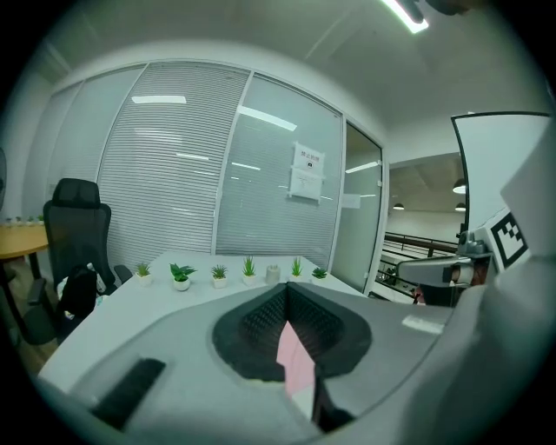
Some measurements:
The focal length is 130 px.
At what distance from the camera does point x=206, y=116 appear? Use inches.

about 29.7 in

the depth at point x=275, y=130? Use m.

about 0.980 m

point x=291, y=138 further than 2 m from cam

no

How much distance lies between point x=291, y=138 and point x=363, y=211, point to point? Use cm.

about 131.8 cm

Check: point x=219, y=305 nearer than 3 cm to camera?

no

